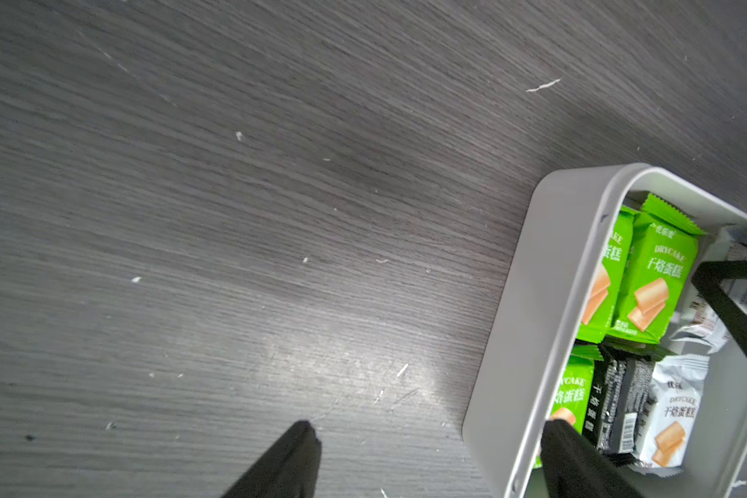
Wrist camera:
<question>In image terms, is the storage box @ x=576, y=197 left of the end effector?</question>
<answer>no</answer>
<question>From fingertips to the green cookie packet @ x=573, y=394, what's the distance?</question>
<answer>12 cm</answer>
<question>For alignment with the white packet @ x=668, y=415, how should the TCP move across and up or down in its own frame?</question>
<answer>right by 17 cm; down by 9 cm</answer>
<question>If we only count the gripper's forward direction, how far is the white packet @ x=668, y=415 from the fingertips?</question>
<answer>8 cm</answer>
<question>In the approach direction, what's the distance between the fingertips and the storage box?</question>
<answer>8 cm</answer>
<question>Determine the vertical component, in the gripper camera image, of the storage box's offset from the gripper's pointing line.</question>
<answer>up by 5 cm</answer>
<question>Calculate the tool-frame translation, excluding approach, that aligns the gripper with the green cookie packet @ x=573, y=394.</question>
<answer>right by 9 cm; down by 5 cm</answer>
